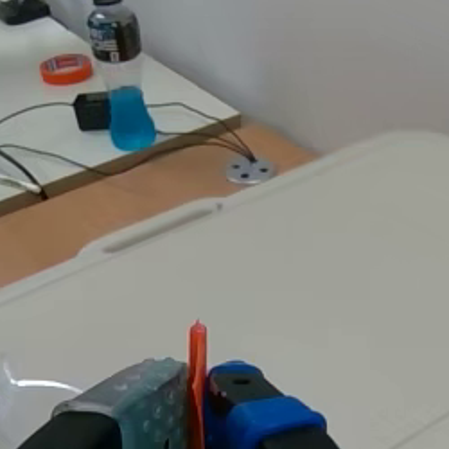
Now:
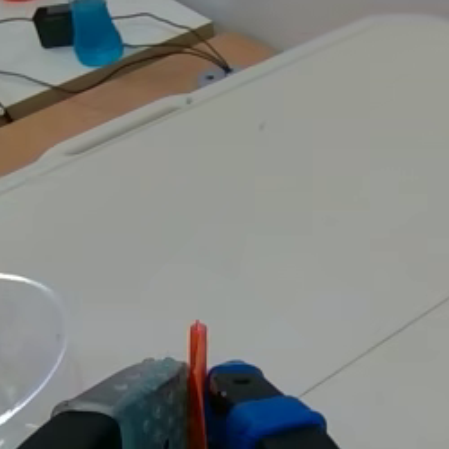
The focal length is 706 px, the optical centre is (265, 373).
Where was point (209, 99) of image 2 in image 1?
[239, 205]
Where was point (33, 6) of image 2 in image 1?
[73, 91]
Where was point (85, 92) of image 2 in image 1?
[118, 175]
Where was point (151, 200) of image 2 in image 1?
[182, 300]
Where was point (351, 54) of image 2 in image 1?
[372, 169]
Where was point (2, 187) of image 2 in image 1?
[45, 280]
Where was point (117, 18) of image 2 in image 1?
[151, 107]
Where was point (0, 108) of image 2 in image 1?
[37, 186]
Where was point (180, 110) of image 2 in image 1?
[212, 214]
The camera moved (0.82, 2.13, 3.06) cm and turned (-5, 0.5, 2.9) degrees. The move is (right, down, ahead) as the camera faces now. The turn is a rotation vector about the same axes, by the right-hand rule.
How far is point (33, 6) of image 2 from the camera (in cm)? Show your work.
Same point in image 1: (73, 91)
Lens distortion: too large to triangulate
Depth ≈ 110.4 cm
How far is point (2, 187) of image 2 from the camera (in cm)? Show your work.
Same point in image 1: (45, 280)
Lens distortion: small
Corrected for the turn = (45, 280) rotated by (5, -0.5, -2.9) degrees = (29, 228)
Disparity in y = 228 - 187 = 41 px
Pixels from centre = 228 - 373 = -145 px
Depth = (focal length × move down - pixels from centre × move ahead) / disparity = (706 × 2.13 - (-145) × 3.06) / 41 = (1503.78 - (-443.7)) / 41 = 1947.48 / 41 = 47.5 cm
